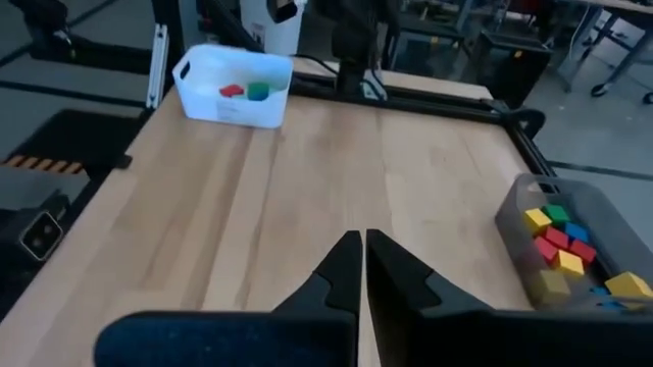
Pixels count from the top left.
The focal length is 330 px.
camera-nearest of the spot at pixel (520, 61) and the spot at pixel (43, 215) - The spot at pixel (43, 215)
